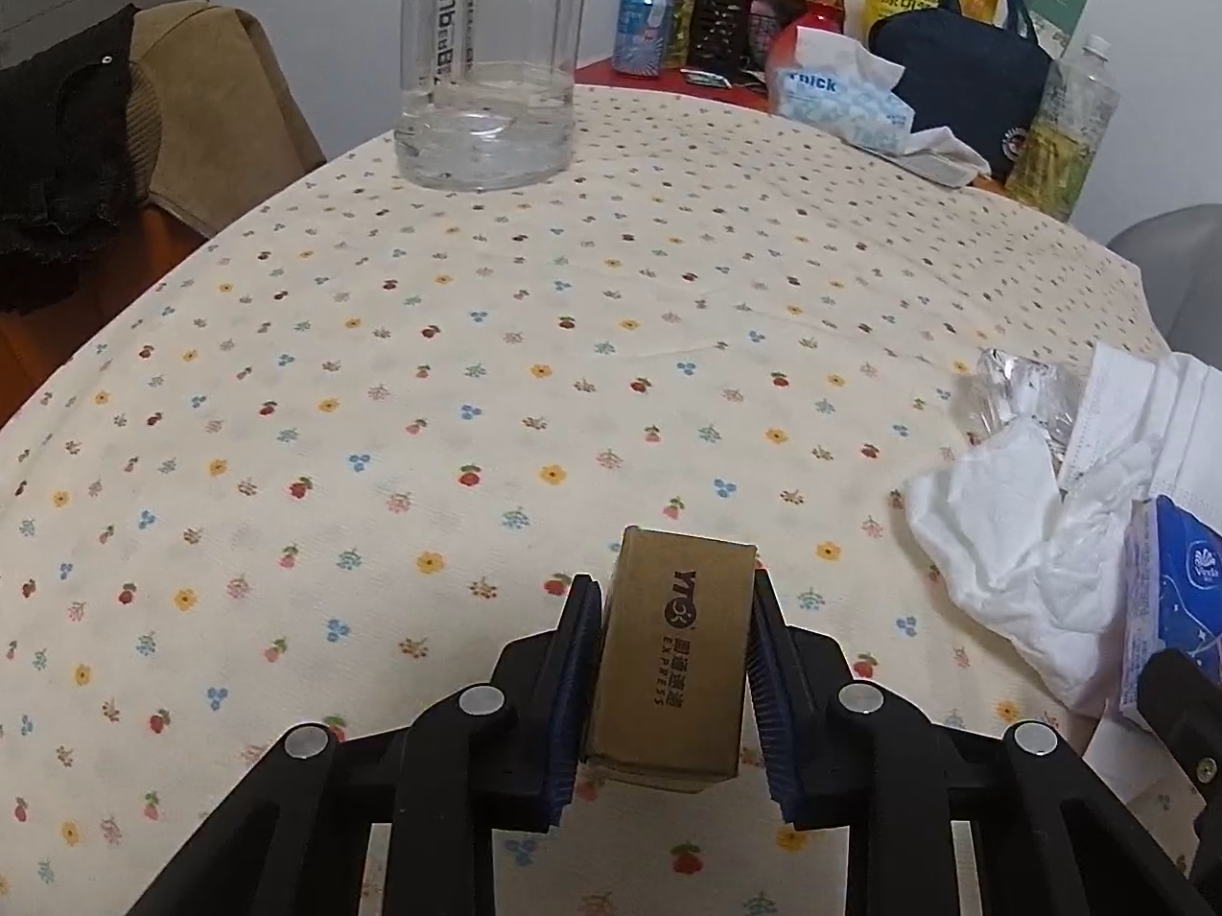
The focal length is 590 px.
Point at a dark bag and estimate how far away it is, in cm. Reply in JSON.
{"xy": [973, 76], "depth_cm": 51.3}
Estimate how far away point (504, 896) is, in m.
0.097
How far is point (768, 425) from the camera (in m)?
0.214
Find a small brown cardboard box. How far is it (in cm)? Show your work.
Position in the image: (679, 604)
Endpoints: (602, 651), (744, 672)
Size in pixels = sqrt((744 - 602)**2 + (672 - 651)**2) = 144 px
Actual size ~ 2.5 cm
Depth = focal length * actual size / size in pixels = 590 * 2.5 / 144 = 10.2 cm
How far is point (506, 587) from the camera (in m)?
0.153
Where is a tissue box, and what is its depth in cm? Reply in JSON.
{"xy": [1159, 622], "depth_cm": 12.1}
